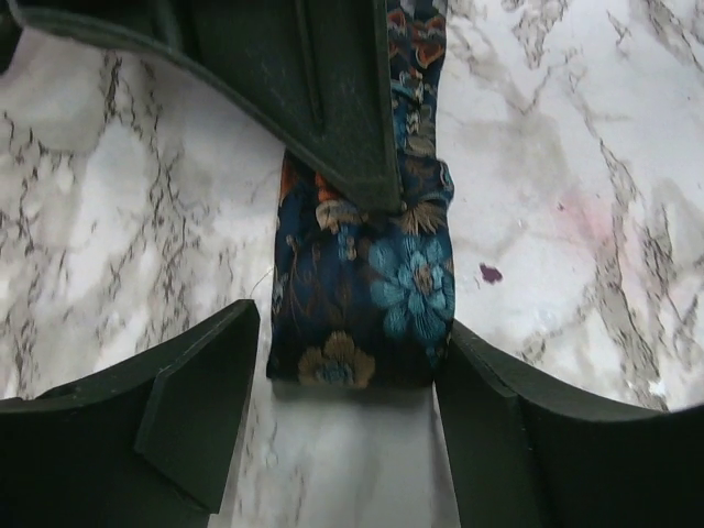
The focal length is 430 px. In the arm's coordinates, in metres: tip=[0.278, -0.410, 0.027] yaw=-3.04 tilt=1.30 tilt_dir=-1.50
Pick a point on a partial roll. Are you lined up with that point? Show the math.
Partial roll: at (363, 297)
Where the gripper would land if it went straight down: (336, 323)
Offset right in the picture ≈ 0.006 m
Offset up in the picture ≈ -0.003 m
Picture right, in the arm's axes = (cos(yaw), sin(yaw)) = (cos(-3.04), sin(-3.04)) = (-0.995, -0.101)
Picture up, in the arm's axes = (-sin(yaw), cos(yaw)) = (0.101, -0.995)
Move = offset right · picture right + offset up · picture up = 0.006 · (-0.995, -0.101) + (-0.003) · (0.101, -0.995) = (-0.006, 0.002) m
Goal = tip + move = (0.278, -0.410) + (-0.006, 0.002) = (0.272, -0.408) m
Length of the move = √((-0.006)² + 0.002²) = 0.006 m
Lined up (within 0.02 m)? 0.006 < 0.02, so yes
